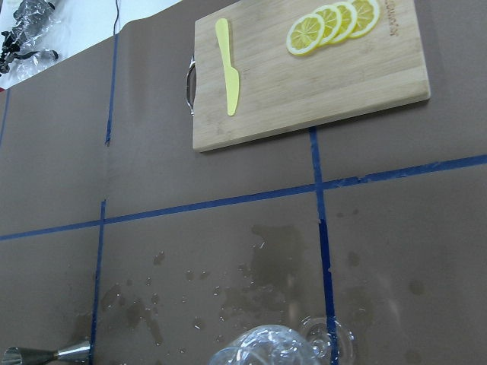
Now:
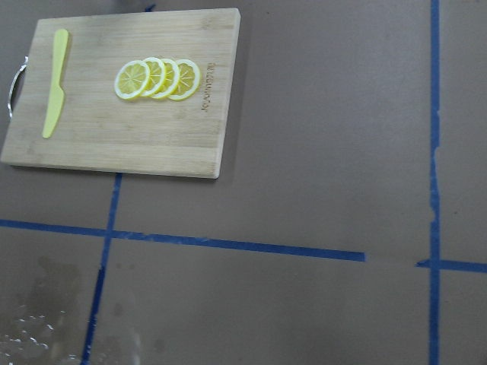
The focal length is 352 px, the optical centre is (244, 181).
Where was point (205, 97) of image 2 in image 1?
[390, 23]
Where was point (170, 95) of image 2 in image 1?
[351, 33]
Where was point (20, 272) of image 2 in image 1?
[236, 245]
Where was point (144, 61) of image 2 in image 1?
[314, 13]
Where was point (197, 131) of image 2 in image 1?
[393, 57]
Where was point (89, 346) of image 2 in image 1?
[331, 301]
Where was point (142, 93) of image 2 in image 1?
[320, 42]
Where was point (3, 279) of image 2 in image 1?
[221, 255]
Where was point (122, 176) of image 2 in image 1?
[316, 129]
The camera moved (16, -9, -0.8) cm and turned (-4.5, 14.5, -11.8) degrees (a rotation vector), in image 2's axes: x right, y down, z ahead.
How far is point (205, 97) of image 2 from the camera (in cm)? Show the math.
In image 1: (390, 23)
Lens distortion: small
With the camera's turn undone = (390, 23) rotated by (4.5, -14.5, 11.8) degrees = (327, 26)
Disparity in x = 327 - 205 = 122 px
Pixels from centre = 327 - 244 = 83 px
Depth = (focal length × move right - pixels from centre × move ahead) / disparity = (352 × 16 - 83 × (-0.8)) / 122 = (5632 - (-66.4)) / 122 = 5698.4 / 122 = 46.7 cm
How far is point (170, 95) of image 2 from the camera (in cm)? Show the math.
In image 1: (351, 33)
Lens distortion: small
With the camera's turn undone = (351, 33) rotated by (4.5, -14.5, 11.8) degrees = (291, 24)
Disparity in x = 291 - 170 = 121 px
Pixels from centre = 291 - 244 = 47 px
Depth = (focal length × move right - pixels from centre × move ahead) / disparity = (352 × 16 - 47 × (-0.8)) / 121 = (5632 - (-37.6)) / 121 = 5669.6 / 121 = 46.9 cm
